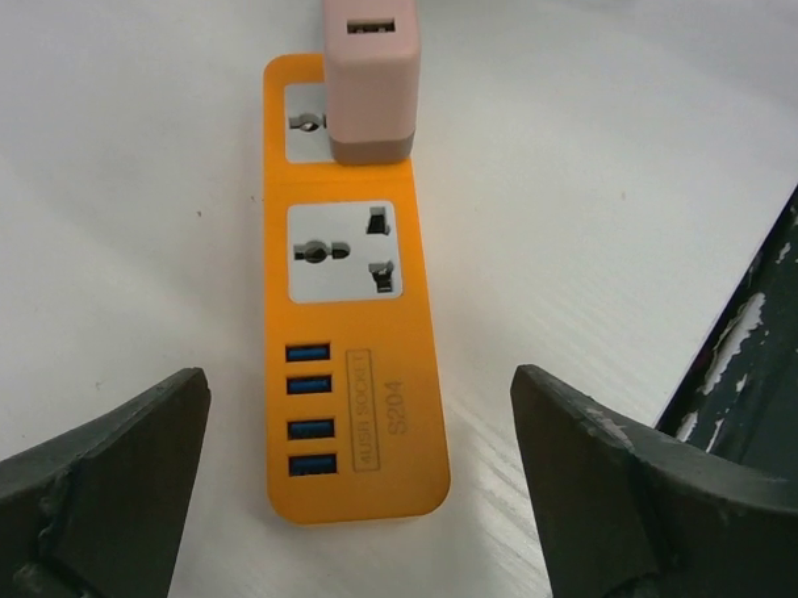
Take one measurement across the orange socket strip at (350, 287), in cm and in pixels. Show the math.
True size ~ 4.7 cm
Opposite edges: (265, 290), (426, 285)
Size in pixels = sqrt((426 - 265)**2 + (290 - 285)**2) = 161 px
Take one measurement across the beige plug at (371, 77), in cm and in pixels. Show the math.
True size ~ 2.5 cm
Opposite edges: (325, 78), (419, 76)
Size in pixels = sqrt((419 - 325)**2 + (78 - 76)**2) = 94 px
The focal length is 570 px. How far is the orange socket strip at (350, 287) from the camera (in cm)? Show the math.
Distance = focal length * true size / size in pixels = 570 * 4.7 / 161 = 16.6 cm
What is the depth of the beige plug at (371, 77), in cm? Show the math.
Distance = focal length * true size / size in pixels = 570 * 2.5 / 94 = 15.2 cm
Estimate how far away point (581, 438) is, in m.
0.10
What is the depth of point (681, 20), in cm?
25.7
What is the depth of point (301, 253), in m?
0.18
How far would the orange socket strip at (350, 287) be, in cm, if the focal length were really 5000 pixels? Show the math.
Distance = focal length * true size / size in pixels = 5000 * 4.7 / 161 = 146.0 cm
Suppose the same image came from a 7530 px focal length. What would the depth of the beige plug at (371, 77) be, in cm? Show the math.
Distance = focal length * true size / size in pixels = 7530 * 2.5 / 94 = 200.3 cm
